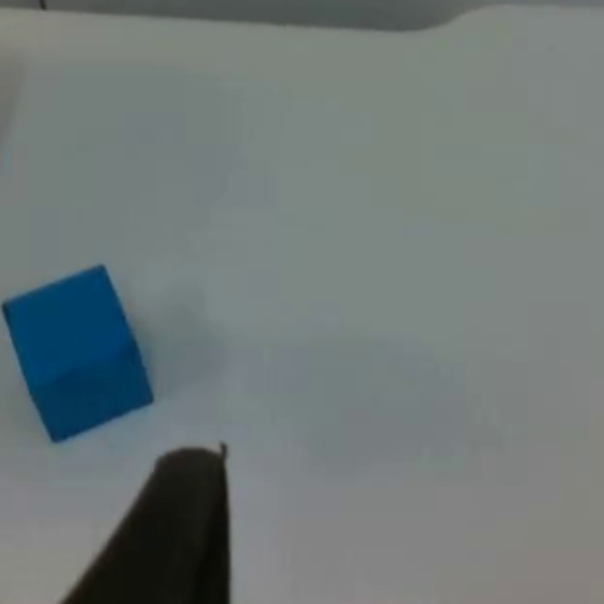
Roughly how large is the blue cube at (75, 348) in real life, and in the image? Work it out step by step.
Actual size ≈ 6.6 cm
Edge pixels: (50, 285), (104, 421)
Size in pixels = sqrt((104 - 50)^2 + (421 - 285)^2) = 146 px
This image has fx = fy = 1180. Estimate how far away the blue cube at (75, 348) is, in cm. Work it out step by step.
Depth = focal length * actual size / size in pixels = 1180 * 6.6 / 146 = 53.3 cm
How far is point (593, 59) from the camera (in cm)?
67.1
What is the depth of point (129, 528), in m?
0.099
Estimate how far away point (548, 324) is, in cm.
56.1
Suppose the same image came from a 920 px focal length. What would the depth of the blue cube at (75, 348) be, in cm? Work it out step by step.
Depth = focal length * actual size / size in pixels = 920 * 6.6 / 146 = 41.6 cm
